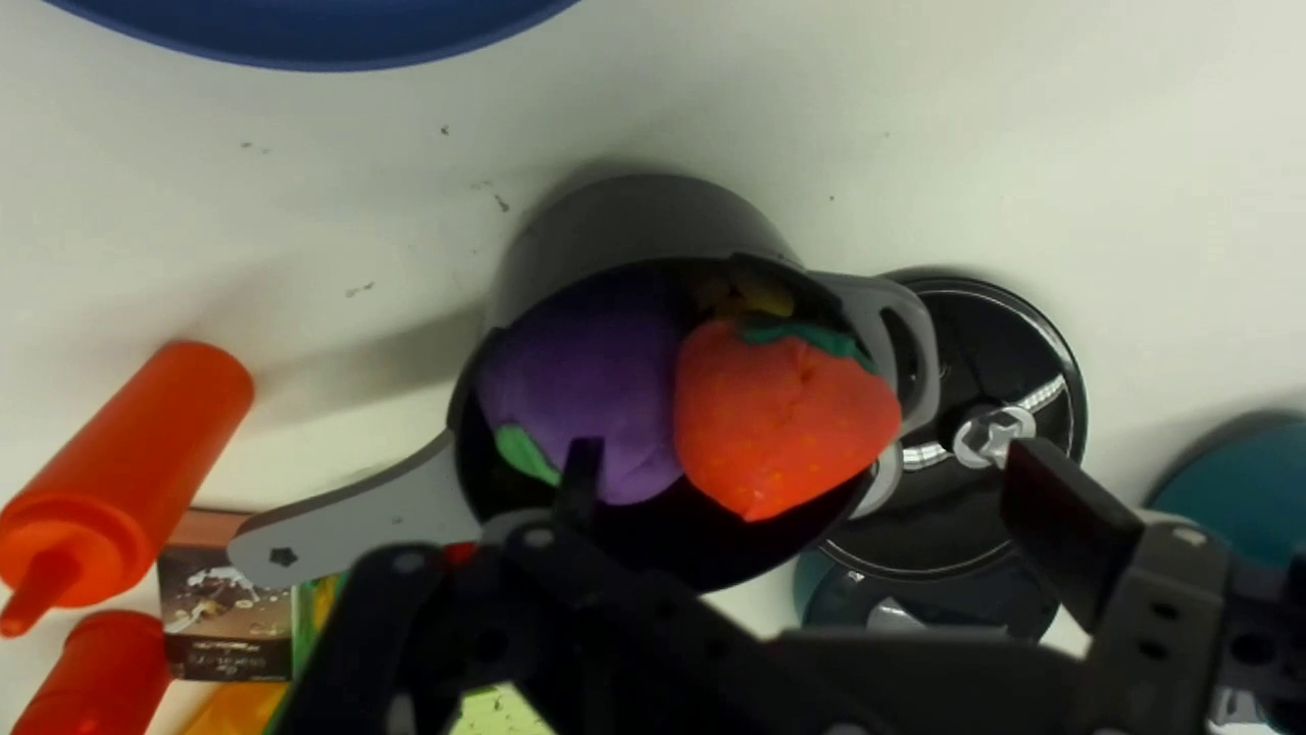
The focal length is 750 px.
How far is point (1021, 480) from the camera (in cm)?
15.2
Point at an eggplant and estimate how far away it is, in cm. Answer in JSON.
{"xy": [587, 383], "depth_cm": 19.0}
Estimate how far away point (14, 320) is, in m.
0.246
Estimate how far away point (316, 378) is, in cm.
26.9
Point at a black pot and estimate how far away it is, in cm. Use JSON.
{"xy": [648, 219], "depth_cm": 19.2}
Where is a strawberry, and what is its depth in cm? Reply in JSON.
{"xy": [782, 425], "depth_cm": 17.1}
